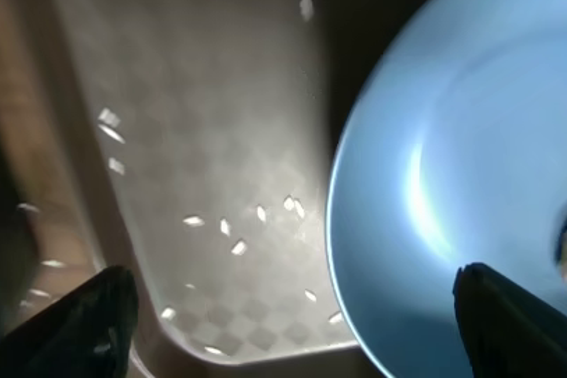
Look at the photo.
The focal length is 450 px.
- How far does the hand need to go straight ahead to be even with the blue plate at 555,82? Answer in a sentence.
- The forward offset of the blue plate at 555,82 from the gripper's fingertips along the approach axis is 3.9 in.
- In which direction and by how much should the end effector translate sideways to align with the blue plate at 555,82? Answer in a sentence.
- Lining my fingers up with the blue plate at 555,82 takes a sideways move of 4.1 in right.
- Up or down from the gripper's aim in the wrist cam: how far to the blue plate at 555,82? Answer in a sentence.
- In gripper coordinates, the vertical delta from the gripper's pointing axis to the blue plate at 555,82 is 0.4 in up.
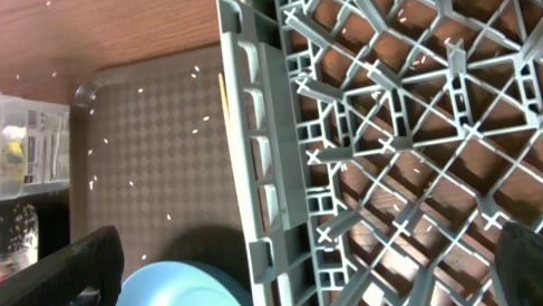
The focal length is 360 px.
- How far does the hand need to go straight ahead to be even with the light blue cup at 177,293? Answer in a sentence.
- The forward offset of the light blue cup at 177,293 from the gripper's fingertips along the approach axis is 8.1 in.
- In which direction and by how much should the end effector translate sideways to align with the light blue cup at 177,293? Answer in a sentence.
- Lining my fingers up with the light blue cup at 177,293 takes a sideways move of 5.8 in left.
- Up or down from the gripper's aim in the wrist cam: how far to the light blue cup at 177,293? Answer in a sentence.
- In gripper coordinates, the vertical delta from the gripper's pointing axis to the light blue cup at 177,293 is 10.2 in down.
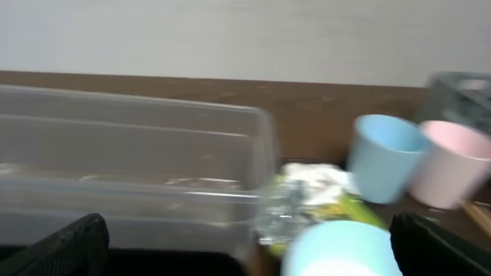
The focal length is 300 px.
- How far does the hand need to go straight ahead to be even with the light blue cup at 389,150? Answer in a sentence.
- The forward offset of the light blue cup at 389,150 from the gripper's fingertips along the approach axis is 7.2 in.
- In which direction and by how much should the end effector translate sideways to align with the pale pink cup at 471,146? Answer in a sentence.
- Lining my fingers up with the pale pink cup at 471,146 takes a sideways move of 10.0 in right.
